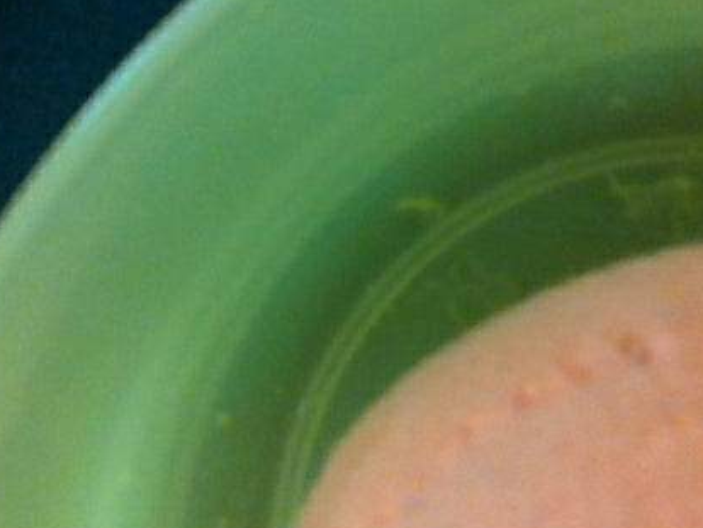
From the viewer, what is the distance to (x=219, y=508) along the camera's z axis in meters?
0.097

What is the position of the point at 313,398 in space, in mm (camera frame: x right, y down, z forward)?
(-4, 13, 100)

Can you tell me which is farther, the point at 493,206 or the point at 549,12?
the point at 493,206

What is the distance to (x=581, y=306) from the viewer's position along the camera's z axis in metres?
0.061

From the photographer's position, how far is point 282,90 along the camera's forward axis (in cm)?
6.5

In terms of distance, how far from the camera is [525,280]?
0.099m

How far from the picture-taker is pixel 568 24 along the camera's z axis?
0.081 metres

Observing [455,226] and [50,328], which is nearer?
[50,328]

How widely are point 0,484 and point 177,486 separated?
0.028 metres

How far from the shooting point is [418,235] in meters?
0.098

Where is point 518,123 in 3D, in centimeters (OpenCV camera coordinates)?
(1.5, -1.3, 9.3)

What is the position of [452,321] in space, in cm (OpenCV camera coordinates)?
(1.0, 0.6, 10.0)

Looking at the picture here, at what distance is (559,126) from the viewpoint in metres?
0.095

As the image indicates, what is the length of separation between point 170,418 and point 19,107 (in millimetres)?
38

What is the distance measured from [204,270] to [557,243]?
0.127 ft

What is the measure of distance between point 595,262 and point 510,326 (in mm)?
38

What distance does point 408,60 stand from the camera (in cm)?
7.4

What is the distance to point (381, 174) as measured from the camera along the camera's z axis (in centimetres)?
9.0

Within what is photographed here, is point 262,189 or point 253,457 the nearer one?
point 262,189

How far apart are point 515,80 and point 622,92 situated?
12mm

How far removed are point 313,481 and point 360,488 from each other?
0.039 meters
